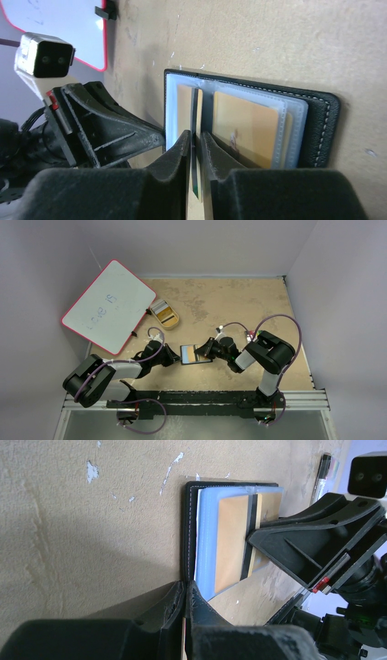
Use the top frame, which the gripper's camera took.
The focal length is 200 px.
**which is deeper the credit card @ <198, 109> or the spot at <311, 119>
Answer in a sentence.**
Out of the credit card @ <198, 109> and the spot at <311, 119>, the one further from the camera is the credit card @ <198, 109>.

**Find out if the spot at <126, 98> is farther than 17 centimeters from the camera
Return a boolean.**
true

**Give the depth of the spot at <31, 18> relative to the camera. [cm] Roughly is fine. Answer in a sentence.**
From the viewpoint of this photo, the spot at <31, 18> is 45 centimeters away.

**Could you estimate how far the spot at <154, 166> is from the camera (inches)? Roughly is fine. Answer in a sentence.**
Looking through the camera, the spot at <154, 166> is about 3 inches away.

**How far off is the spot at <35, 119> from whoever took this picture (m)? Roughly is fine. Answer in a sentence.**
The camera sees the spot at <35, 119> at a depth of 0.25 meters.

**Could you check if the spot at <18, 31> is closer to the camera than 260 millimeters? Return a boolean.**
false

